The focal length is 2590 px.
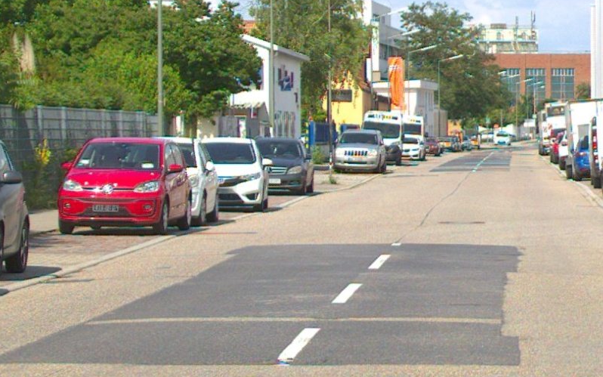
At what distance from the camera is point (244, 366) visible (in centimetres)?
1627

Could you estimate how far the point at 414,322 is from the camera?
1999 cm

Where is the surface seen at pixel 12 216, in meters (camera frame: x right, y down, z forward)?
(-3.04, 0.29, 27.55)

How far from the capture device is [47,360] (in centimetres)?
1704

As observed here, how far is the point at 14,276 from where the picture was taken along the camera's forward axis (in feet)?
88.6

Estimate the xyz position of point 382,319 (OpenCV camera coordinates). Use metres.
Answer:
(0.64, 1.02, 20.31)

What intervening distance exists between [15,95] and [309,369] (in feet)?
100

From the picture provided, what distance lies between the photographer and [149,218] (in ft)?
128

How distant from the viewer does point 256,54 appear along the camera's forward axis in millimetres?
79299

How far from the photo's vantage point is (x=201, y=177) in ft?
133

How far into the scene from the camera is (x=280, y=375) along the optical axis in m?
15.6

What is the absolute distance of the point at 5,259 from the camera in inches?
1079

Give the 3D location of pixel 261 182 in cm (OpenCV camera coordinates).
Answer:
(-81, -12, 5272)
